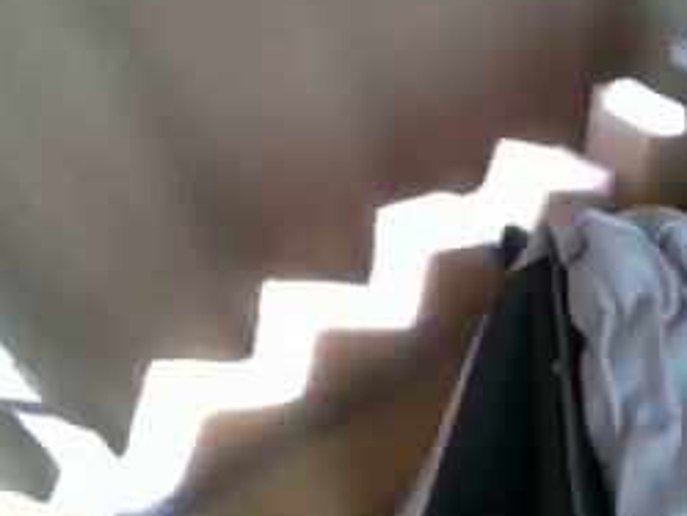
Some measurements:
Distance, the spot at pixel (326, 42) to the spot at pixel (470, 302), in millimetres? Around 442 millimetres, point to point.
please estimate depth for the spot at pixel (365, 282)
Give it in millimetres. Maybe 1163 millimetres.
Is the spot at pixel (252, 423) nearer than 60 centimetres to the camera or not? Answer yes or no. No
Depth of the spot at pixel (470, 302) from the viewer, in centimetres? 117.9 centimetres or so.
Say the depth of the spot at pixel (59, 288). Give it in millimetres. About 908 millimetres.
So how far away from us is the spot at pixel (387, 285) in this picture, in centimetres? Its depth is about 119.2 centimetres.
